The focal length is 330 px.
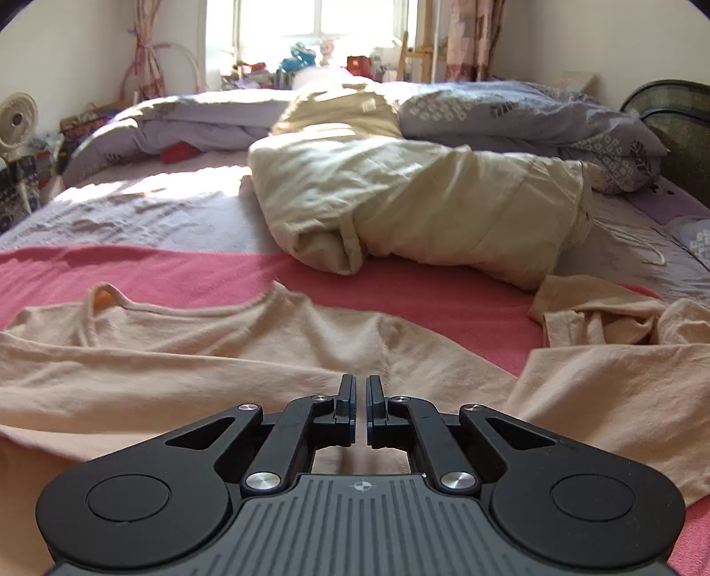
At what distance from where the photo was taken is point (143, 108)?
701 millimetres

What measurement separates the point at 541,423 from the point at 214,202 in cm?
49.4

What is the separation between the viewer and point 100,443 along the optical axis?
0.126 meters

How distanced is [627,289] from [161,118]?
1090mm

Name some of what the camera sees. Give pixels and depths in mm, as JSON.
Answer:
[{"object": "crumpled cream quilt", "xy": [422, 208], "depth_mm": 288}, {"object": "pink blanket", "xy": [443, 301], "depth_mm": 277}, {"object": "beige long-sleeved shirt", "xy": [249, 354], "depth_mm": 203}, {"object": "bunched sleeve", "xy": [598, 314], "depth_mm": 230}]

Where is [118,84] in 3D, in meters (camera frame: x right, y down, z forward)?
(-1.787, -1.619, 1.509)

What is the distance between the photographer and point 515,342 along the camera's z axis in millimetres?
239

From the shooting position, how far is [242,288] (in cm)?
27.3

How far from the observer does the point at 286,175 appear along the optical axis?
0.387 meters

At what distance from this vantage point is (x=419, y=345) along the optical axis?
0.224 metres

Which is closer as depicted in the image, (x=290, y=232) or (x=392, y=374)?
(x=392, y=374)

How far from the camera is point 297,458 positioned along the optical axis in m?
0.067

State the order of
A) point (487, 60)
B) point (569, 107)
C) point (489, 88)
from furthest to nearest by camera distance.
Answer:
point (487, 60) > point (489, 88) > point (569, 107)

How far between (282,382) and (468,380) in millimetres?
115

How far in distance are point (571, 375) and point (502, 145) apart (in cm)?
73.5

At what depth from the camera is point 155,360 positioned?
17.5 cm

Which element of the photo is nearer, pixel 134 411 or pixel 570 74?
pixel 134 411

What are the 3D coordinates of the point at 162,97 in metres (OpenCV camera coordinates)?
(-1.393, -1.443, 1.652)
